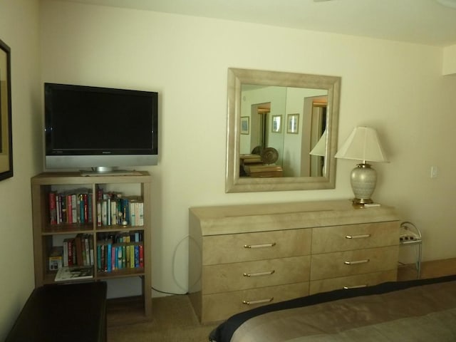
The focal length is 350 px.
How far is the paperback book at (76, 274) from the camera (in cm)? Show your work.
Endpoints: (55, 274), (93, 272)
Actual span ≈ 24.1 cm
Apparent span = √((93 − 55)² + (274 − 272)²) = 38 px
Distance from the camera = focal length × actual span ÷ apparent span = 350 × 24.1 ÷ 38 = 222.0 cm
